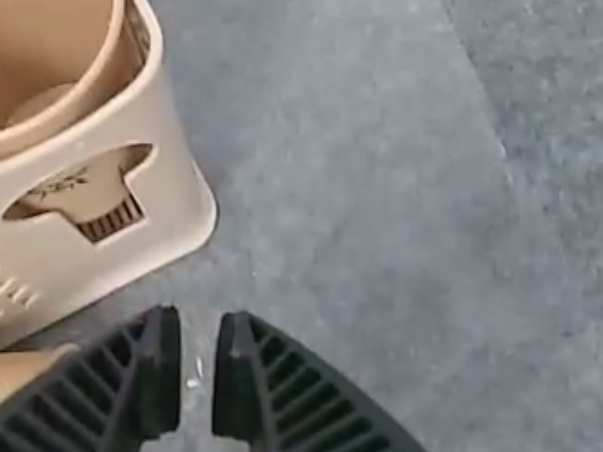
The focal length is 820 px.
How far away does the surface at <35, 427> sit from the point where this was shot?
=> roughly 100 millimeters
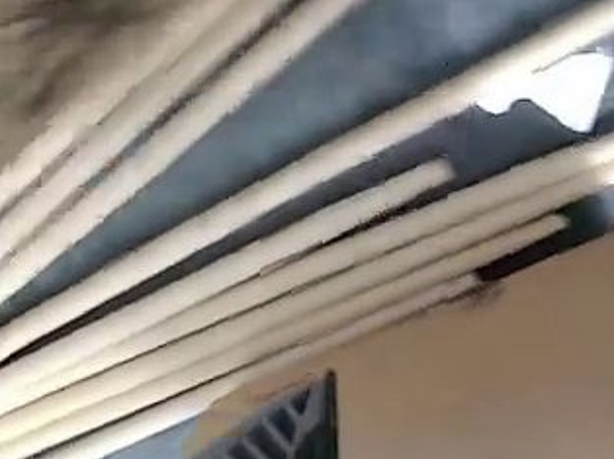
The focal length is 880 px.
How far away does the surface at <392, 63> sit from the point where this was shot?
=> roughly 159 millimeters
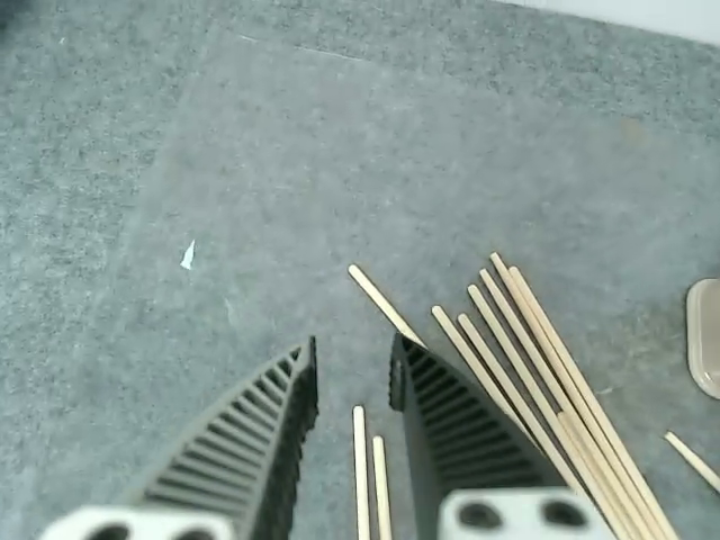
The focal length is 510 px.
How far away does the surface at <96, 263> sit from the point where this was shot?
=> roughly 294 millimeters
